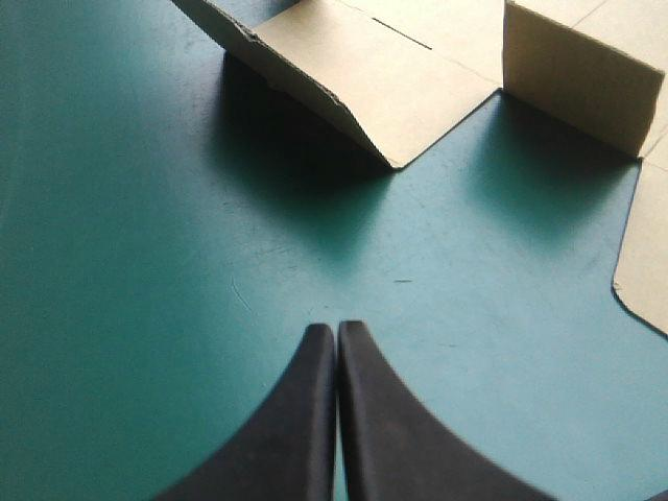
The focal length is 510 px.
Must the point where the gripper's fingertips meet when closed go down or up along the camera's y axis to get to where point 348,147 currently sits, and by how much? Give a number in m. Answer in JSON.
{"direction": "up", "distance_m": 0.081}

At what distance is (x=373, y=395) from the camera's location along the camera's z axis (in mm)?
84

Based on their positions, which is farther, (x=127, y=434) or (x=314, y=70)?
(x=314, y=70)

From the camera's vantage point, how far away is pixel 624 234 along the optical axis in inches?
11.29

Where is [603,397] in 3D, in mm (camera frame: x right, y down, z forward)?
(124, 78, 237)

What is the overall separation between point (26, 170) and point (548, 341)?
32.3 cm

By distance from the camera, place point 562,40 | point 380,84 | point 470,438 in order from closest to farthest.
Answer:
point 470,438
point 562,40
point 380,84

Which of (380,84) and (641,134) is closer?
(641,134)

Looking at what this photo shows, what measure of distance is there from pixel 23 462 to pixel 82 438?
0.026 m

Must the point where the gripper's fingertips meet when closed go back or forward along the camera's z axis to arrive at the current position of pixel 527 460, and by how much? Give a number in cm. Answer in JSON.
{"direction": "forward", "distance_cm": 10.2}

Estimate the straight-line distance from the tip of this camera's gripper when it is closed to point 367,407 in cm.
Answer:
3.9

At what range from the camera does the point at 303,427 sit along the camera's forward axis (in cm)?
7.5

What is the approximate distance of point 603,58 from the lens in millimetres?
281

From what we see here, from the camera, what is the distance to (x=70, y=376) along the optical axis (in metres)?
0.252

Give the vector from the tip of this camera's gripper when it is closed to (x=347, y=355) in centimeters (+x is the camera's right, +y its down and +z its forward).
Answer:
(0.2, -0.7, -2.2)

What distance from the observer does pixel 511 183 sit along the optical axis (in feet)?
1.019

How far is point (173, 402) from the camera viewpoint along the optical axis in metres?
0.242

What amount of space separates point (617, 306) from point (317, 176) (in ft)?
0.581

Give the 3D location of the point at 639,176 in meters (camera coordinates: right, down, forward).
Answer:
(0.183, -0.028, 0.309)

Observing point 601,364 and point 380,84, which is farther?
point 380,84

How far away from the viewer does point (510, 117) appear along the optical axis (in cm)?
34.3

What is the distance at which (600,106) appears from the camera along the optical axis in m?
0.307

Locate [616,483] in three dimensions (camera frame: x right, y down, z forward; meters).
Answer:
(0.119, 0.108, 0.216)

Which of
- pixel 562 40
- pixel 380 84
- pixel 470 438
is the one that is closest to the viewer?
pixel 470 438

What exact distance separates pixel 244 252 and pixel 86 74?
0.679 ft

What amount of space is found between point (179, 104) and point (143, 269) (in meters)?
0.134

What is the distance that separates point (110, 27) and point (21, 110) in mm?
103
